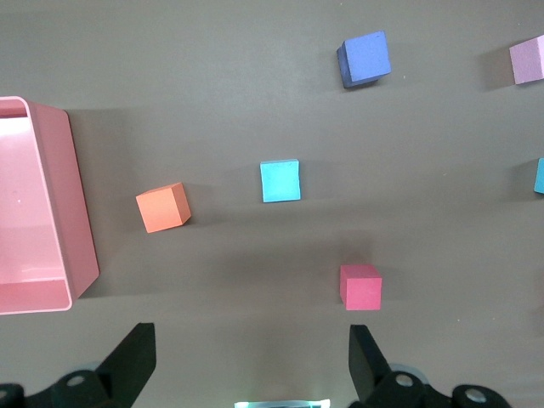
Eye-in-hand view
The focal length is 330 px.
If the blue block at (x=363, y=55) were picked up and set down at the orange cube at (x=163, y=206), it would have traveled across the image to the left.
The orange cube at (x=163, y=206) is the target; the vertical direction the blue block at (x=363, y=55) needs to travel in the image is down.
